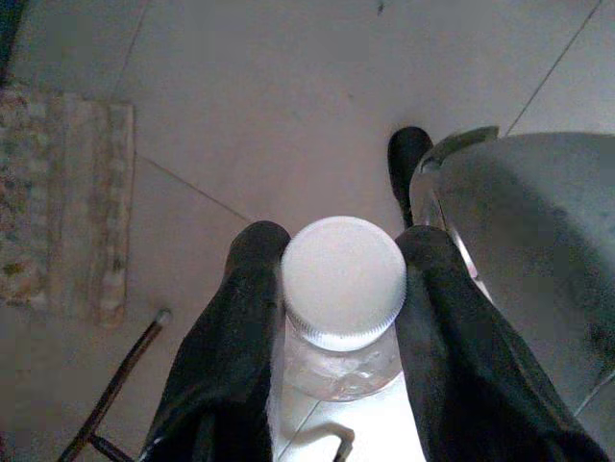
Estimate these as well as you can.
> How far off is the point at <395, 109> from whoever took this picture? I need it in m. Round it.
Around 0.60m.
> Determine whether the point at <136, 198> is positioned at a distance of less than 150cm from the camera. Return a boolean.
true
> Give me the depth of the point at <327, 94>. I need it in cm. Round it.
Approximately 60cm.
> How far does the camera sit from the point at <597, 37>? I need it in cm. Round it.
54cm from the camera.
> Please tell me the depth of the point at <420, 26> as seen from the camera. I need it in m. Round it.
The point at <420, 26> sits about 0.57m away.
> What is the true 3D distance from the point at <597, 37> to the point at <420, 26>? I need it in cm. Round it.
Straight line: 24cm.
